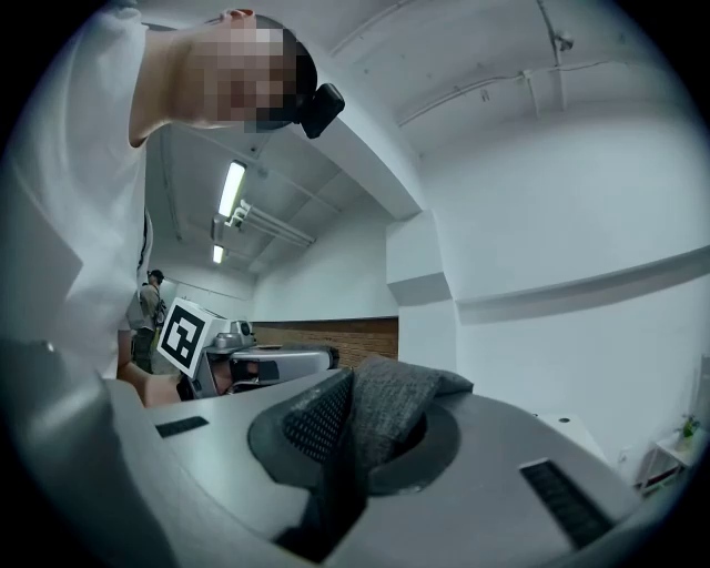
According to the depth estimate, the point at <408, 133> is 5 feet from the camera.
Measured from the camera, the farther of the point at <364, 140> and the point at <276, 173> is the point at <276, 173>.
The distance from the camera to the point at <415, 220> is 4 feet.
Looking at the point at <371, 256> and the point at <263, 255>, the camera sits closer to the point at <371, 256>.
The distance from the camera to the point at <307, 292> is 9 feet.
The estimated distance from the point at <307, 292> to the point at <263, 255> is 9 feet.
